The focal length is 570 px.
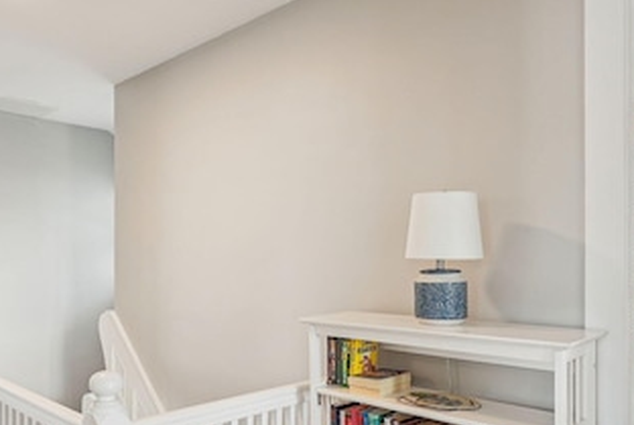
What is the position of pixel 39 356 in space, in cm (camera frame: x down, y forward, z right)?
(117, 436, -225)

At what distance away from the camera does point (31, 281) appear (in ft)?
14.4

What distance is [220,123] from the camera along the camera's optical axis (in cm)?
293

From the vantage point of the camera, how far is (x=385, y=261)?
2.22 meters

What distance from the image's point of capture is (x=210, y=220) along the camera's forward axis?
116 inches

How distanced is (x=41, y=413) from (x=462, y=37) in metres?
1.87

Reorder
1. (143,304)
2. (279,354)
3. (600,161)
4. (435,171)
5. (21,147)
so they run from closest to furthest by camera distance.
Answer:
(600,161) → (435,171) → (279,354) → (143,304) → (21,147)

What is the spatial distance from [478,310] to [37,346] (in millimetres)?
3769

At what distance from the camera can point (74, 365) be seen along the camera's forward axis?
4578 mm

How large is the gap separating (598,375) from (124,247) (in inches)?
109

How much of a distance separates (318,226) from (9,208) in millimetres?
3032

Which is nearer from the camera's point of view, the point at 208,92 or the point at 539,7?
the point at 539,7

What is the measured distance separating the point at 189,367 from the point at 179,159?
1.14m

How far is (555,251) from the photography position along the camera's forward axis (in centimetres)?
179

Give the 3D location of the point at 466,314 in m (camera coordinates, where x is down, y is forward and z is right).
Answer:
(0.33, 1.85, 0.47)

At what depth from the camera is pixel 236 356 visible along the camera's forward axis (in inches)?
108

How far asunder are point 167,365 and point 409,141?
191 cm

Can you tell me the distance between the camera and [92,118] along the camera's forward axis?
15.0ft

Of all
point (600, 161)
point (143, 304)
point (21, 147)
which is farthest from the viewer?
point (21, 147)

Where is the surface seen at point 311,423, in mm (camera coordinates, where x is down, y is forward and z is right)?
(761, 1981, -23)

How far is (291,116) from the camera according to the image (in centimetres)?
259

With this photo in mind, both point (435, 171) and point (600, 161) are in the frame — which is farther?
point (435, 171)

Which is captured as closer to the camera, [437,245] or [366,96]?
[437,245]
